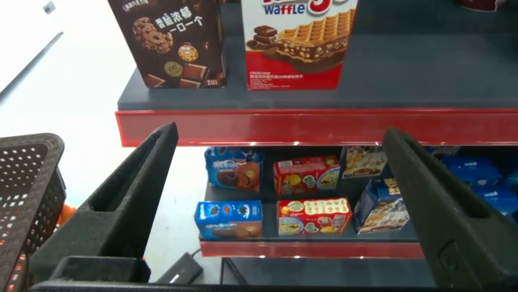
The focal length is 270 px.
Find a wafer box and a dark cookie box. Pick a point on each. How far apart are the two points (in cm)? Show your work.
Wafer box: pixel (297, 29), depth: about 22.2 cm
Dark cookie box: pixel (171, 29), depth: about 23.1 cm
Difference across the image: about 10.8 cm
Depth difference = 23.1 - 22.2 = 0.9 cm
Straight-line distance = sqrt(difference across the image^2 + depth difference^2) = sqrt(10.8^2 + 0.9^2) = 10.8 cm
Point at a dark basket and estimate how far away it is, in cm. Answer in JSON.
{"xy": [22, 154], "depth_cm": 34.1}
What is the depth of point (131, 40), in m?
0.241
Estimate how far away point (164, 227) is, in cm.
106.2
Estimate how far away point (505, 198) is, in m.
0.510
